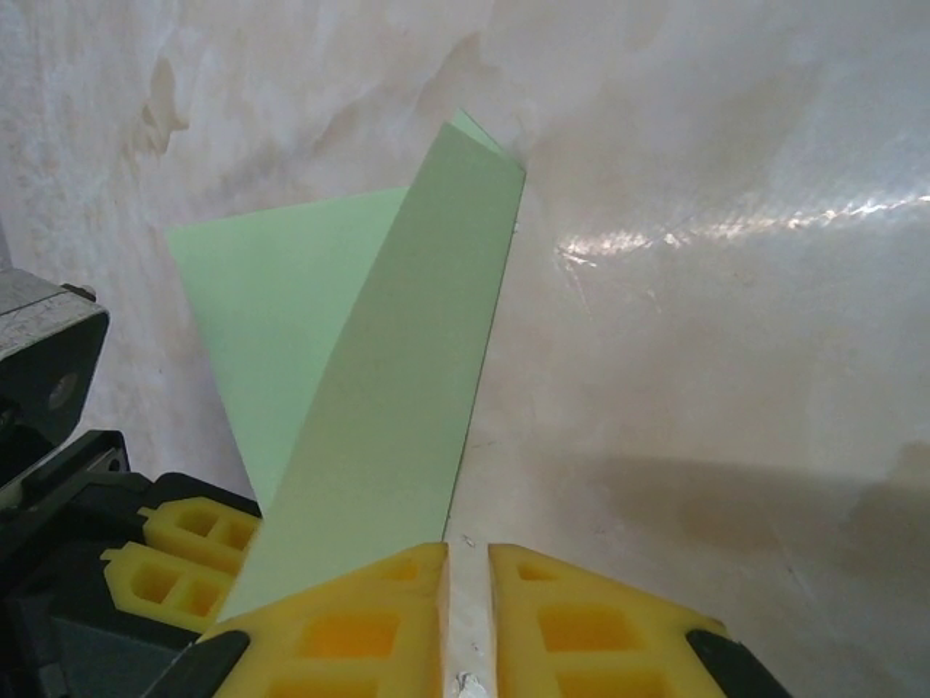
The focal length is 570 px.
Prompt: find the forward offset of the paper at 457,233 from the fingertips along the tool axis
Response: 2.8 cm

Prompt: How much higher or lower than the tool line is the paper at 457,233, as seen by the wrist camera?
Response: 4.9 cm up

Prompt: How far left or right of the fingertips is the paper at 457,233?
Response: 0.2 cm to the left

